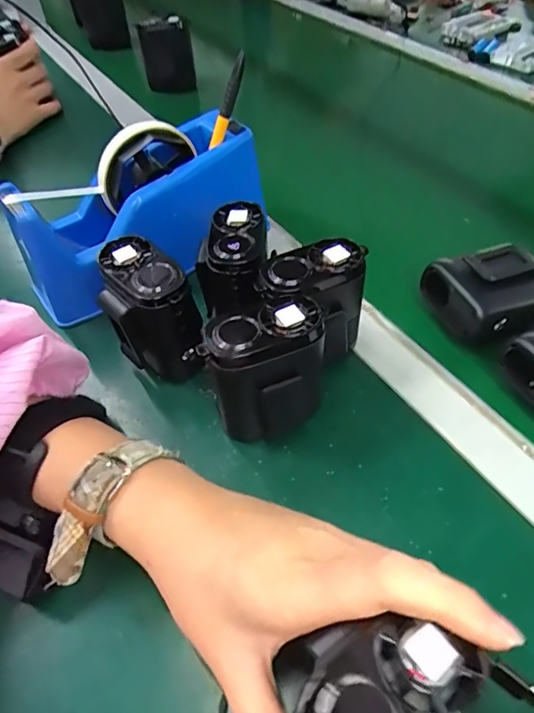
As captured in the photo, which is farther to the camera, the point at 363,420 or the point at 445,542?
the point at 363,420

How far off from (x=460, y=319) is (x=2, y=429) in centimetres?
29.6

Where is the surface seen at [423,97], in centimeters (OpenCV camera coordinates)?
(24.8, -41.0, 77.8)

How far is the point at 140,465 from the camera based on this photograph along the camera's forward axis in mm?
234

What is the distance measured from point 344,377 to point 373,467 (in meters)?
0.069

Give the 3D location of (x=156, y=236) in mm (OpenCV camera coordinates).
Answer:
(-97, -105, 434)

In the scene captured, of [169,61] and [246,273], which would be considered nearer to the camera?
[246,273]

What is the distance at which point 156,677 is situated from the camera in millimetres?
239

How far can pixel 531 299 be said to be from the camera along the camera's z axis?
0.352m

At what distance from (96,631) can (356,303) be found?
238 mm

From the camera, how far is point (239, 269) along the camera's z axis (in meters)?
0.309

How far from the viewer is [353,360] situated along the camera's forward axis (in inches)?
13.80

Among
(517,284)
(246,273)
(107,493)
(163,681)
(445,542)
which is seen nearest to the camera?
(107,493)

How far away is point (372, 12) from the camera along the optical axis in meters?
0.911

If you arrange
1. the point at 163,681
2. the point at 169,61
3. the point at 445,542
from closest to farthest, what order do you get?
the point at 163,681 < the point at 445,542 < the point at 169,61

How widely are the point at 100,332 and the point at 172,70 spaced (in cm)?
55.0

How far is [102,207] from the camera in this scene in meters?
0.408

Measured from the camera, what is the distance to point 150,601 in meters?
0.249

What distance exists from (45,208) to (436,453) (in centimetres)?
33.2

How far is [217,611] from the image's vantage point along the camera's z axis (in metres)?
0.191

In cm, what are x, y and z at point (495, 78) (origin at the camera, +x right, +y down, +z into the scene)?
(32.4, -39.3, 69.5)

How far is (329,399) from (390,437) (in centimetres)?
4.7
